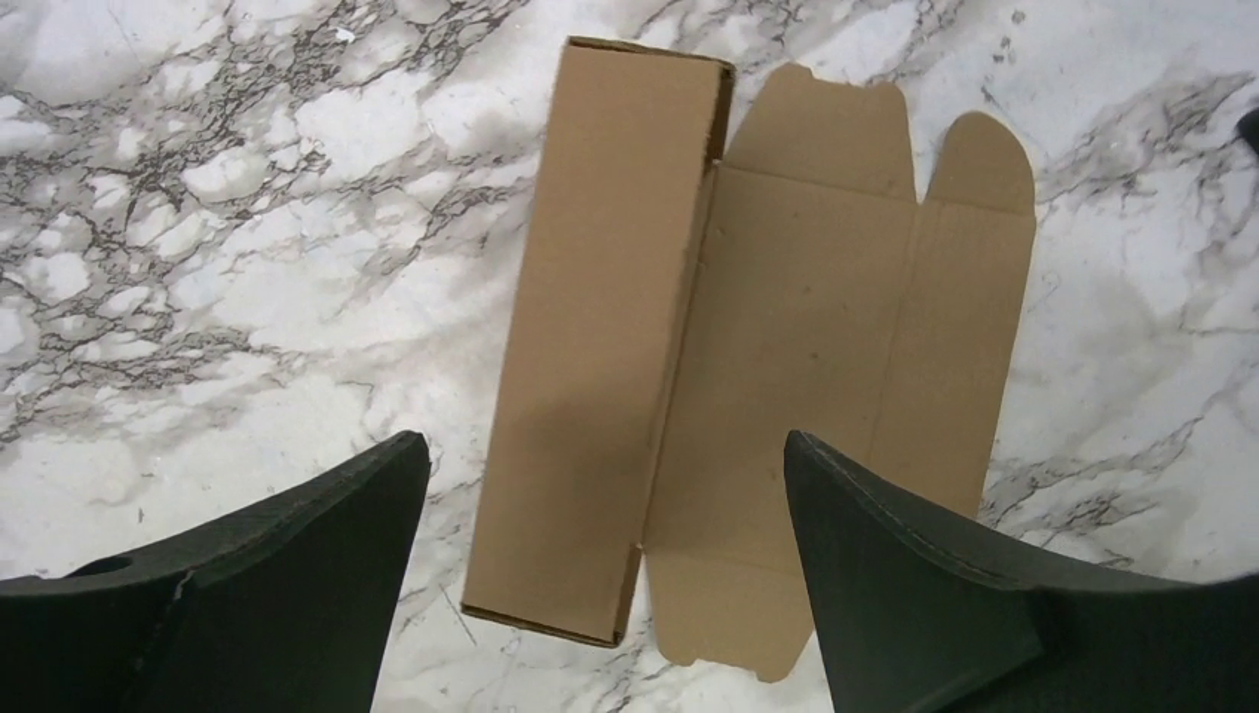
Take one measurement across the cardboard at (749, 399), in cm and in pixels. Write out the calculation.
True size ≈ 26.4 cm
Edge pixels: (700, 658), (812, 75)
Size in pixels = √((812 - 700)² + (658 - 75)²) = 594 px
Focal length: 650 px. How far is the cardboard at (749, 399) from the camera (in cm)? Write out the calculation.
Distance = focal length · true size / size in pixels = 650 · 26.4 / 594 = 28.9 cm
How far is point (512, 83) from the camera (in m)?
0.28
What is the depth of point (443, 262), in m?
0.29
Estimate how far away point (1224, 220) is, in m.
0.27
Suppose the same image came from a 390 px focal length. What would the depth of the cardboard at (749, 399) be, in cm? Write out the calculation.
Distance = focal length · true size / size in pixels = 390 · 26.4 / 594 = 17.3 cm
